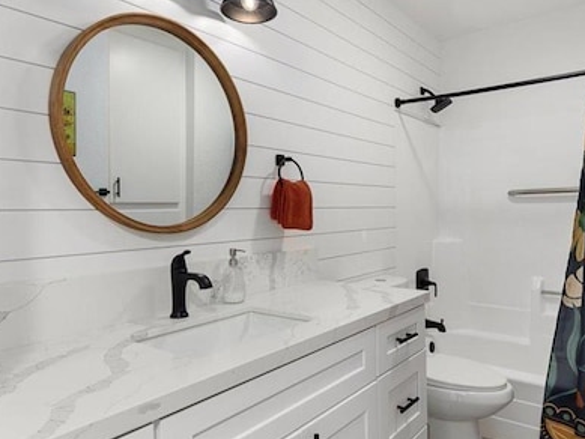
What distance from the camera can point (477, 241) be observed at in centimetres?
317

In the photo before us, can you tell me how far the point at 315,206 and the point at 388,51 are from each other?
1.23 m

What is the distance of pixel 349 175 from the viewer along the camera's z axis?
7.76 feet

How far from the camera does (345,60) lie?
7.69 ft

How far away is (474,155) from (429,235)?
26.1 inches

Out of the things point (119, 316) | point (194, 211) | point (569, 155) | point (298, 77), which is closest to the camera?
point (119, 316)

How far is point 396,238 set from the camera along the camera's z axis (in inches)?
109

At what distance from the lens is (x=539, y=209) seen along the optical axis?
2.94m

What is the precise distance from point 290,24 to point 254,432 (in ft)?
5.48

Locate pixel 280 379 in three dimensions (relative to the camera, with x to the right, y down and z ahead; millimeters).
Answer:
(-29, 398, 1126)

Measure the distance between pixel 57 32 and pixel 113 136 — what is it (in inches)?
12.4

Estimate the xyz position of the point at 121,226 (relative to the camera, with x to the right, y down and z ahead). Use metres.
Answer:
(-0.53, 0.02, 1.40)

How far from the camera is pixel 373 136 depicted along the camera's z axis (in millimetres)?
2574

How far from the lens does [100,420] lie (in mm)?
748

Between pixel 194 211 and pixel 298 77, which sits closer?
pixel 194 211

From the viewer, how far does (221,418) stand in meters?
0.97

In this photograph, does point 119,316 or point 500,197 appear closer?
point 119,316

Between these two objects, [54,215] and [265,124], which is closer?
[54,215]

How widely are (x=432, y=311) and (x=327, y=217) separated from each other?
1.46m

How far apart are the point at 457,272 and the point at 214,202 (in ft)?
7.17

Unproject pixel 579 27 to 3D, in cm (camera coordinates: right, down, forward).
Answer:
(183, -123, 280)

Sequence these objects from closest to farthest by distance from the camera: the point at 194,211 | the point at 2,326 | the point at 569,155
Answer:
the point at 2,326
the point at 194,211
the point at 569,155

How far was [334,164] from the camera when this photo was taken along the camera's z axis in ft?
7.41
